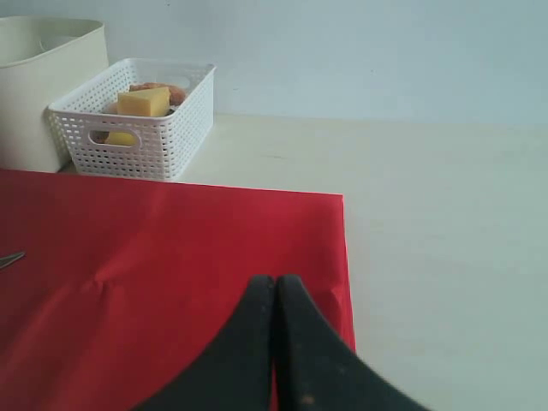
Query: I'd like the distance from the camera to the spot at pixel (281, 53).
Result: 63.0 cm
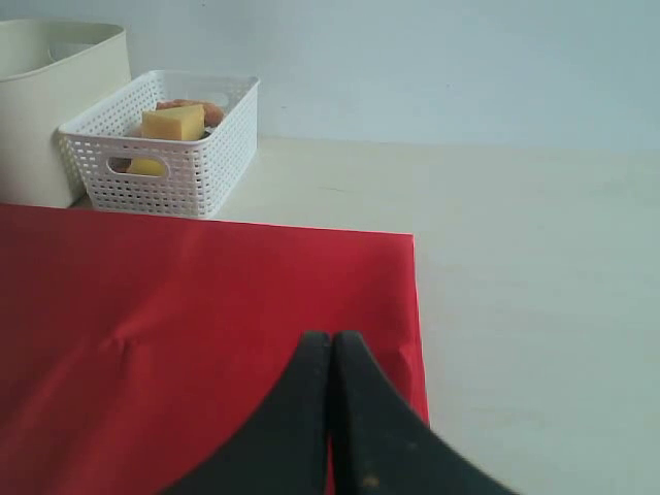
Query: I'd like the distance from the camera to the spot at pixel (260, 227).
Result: 46.8 cm
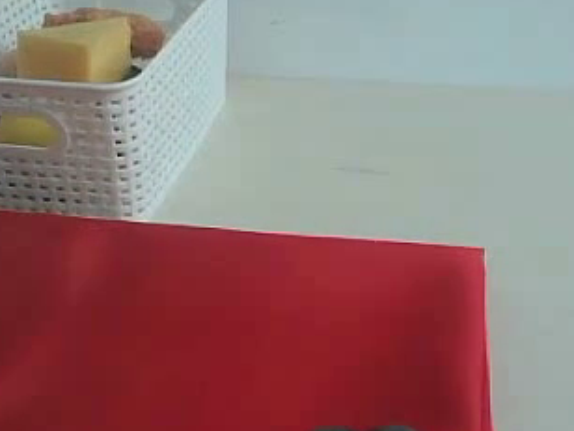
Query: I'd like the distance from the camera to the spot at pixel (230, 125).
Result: 63.1 cm
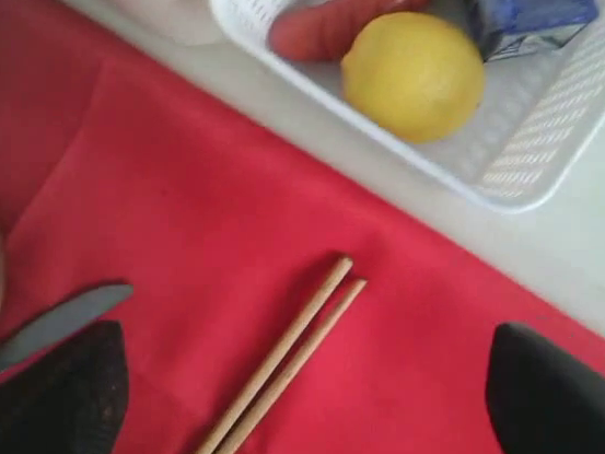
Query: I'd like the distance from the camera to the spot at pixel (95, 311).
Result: 29.2 cm
